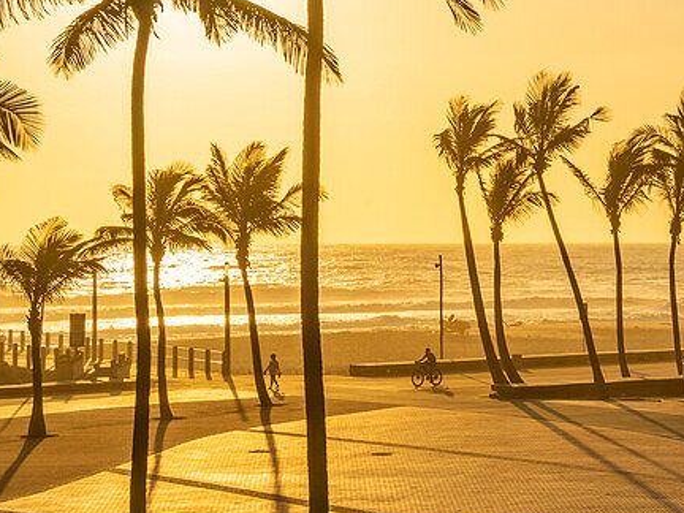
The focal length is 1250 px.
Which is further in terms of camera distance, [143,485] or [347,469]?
[347,469]

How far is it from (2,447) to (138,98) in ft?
55.0

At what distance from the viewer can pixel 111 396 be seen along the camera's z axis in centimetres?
4891

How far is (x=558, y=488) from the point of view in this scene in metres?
25.2

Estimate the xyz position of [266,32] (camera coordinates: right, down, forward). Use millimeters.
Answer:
(-1173, -3530, 19757)

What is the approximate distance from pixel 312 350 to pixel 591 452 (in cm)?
1531

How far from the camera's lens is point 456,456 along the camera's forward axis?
30037 millimetres

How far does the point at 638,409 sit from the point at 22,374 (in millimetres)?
28046

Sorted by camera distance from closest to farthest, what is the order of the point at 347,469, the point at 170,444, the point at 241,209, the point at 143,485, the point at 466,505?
the point at 143,485 < the point at 466,505 < the point at 347,469 < the point at 170,444 < the point at 241,209

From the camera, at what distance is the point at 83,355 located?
198 ft

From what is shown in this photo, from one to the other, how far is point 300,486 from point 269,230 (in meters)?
19.5

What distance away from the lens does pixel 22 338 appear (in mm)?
72916

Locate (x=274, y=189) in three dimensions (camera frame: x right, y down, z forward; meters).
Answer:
(-2.36, -2.45, 45.50)

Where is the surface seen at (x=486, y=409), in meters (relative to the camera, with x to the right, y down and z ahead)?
(4.77, 4.98, 41.23)

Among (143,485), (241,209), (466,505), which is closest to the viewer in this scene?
(143,485)

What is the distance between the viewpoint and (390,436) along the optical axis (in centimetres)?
3403

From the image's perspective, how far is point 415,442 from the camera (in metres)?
32.7

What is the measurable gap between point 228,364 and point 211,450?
22.2 meters

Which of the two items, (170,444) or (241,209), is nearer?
(170,444)

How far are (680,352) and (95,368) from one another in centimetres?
2444

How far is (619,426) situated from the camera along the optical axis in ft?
117

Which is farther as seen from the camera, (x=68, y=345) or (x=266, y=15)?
(x=68, y=345)

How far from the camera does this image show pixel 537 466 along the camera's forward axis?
28.2m
